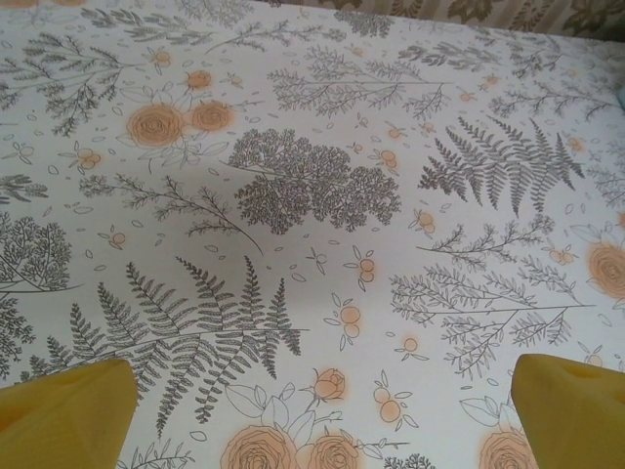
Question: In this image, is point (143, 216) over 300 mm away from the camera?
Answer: No.

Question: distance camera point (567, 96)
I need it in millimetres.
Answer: 368 mm.

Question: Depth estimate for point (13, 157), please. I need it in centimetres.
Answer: 25.4 cm.

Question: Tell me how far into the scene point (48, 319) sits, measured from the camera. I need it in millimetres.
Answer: 216 mm.

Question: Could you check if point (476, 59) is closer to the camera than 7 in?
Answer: No.

